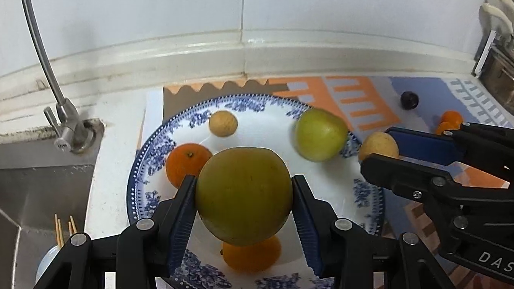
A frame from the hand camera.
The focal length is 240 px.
Pushing a blind up over this picture from the bottom, which disappears first: the large yellow-green apple near (244,196) or the orange near (252,254)?
A: the orange B: the large yellow-green apple
Answer:
A
If the blue-patterned plate near (155,151) were pushed to the right in the image, would it end up nearer the photo's centre?
A: yes B: no
Answer:
A
If the photo is trimmed a little at a time from the bottom, which of the large yellow-green apple near (244,196) or the orange near (252,254) gets cut off first?
A: the orange B: the large yellow-green apple
Answer:
A
